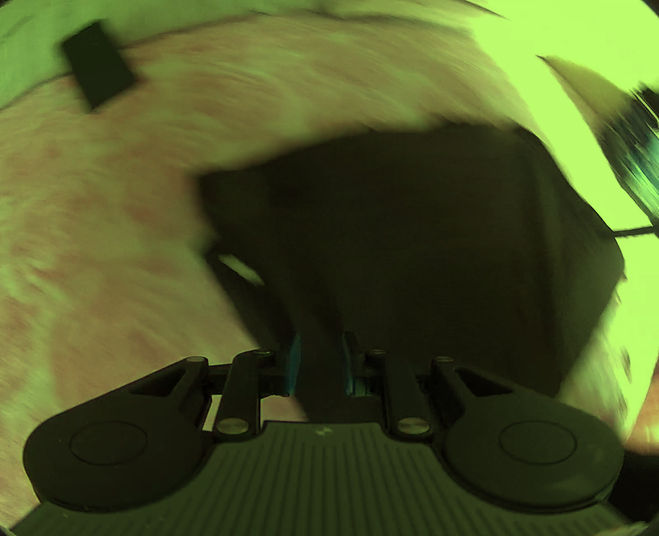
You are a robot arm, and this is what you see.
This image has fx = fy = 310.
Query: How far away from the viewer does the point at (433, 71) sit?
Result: ~419 millimetres.
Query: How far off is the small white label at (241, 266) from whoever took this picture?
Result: ~211 millimetres.
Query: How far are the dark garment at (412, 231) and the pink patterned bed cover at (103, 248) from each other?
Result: ~248 millimetres.
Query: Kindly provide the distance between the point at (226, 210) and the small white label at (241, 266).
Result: ~49 millimetres.
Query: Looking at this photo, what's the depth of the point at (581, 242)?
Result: ~317 millimetres.
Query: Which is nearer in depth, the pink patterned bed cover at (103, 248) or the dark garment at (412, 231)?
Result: The pink patterned bed cover.
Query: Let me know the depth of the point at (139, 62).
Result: ~277 millimetres.
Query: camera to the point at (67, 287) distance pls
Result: ~165 millimetres.
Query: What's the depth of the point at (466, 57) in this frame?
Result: ~497 millimetres.
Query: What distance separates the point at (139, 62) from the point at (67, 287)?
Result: ~312 millimetres.
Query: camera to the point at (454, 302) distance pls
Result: ~243 millimetres.
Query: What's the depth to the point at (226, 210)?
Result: ~226 millimetres.
